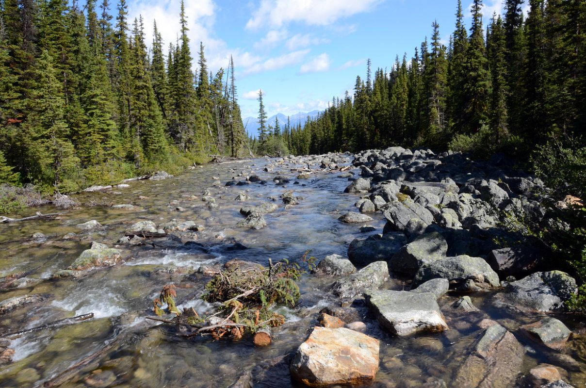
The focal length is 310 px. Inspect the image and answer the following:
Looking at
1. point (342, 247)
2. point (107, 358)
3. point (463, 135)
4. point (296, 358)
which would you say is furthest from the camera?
point (463, 135)

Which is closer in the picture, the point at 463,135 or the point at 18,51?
the point at 18,51

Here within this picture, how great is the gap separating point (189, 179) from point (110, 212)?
13112 mm

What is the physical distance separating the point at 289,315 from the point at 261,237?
17.7ft

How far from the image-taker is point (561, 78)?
20.5 meters

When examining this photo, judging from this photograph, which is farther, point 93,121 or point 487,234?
point 93,121

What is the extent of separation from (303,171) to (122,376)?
2794cm

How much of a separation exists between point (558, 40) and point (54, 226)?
118ft

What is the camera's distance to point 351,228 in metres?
11.6

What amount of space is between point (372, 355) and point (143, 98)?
119 feet

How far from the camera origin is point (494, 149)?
2423 centimetres

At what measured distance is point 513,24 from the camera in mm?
42969

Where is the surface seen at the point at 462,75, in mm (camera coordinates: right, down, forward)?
(19041, -13266, 34688)

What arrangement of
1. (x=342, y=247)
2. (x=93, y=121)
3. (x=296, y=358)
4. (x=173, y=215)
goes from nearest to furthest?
1. (x=296, y=358)
2. (x=342, y=247)
3. (x=173, y=215)
4. (x=93, y=121)

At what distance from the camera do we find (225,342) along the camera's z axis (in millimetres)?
5113

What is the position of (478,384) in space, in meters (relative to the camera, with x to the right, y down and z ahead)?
(2.26, 2.32, 3.77)

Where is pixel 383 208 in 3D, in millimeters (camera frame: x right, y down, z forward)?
(4063, 661, 13797)

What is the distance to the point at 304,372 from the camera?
13.0 feet

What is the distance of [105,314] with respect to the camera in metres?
6.30

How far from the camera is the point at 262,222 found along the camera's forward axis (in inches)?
490

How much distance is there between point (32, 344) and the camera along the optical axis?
536 cm

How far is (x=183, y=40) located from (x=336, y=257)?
48.1 m

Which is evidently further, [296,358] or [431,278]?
[431,278]
